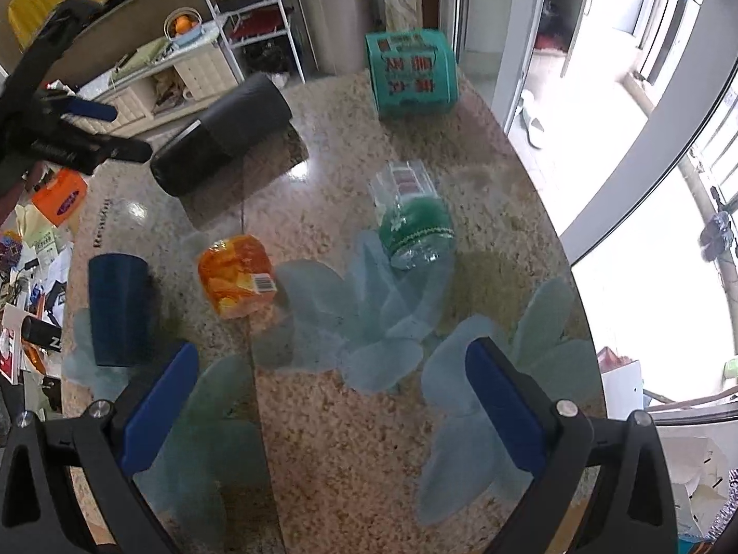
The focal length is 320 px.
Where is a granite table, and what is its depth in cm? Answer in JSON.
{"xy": [331, 440], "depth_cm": 23.6}
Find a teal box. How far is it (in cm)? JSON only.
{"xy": [411, 74], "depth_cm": 28.6}
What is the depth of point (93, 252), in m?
0.371
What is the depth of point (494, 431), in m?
0.214
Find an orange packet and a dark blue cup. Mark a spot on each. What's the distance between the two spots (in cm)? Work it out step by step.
Orange packet: at (235, 276), depth ~ 24.9 cm
Dark blue cup: at (118, 307), depth ~ 26.3 cm
Difference in the image plane ~ 14.1 cm
Depth difference = 26.3 - 24.9 = 1.4 cm
Distance = sqrt(difference in the image plane**2 + depth difference**2) = sqrt(14.1**2 + 1.4**2) = 14.2 cm
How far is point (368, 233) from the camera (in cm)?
30.9
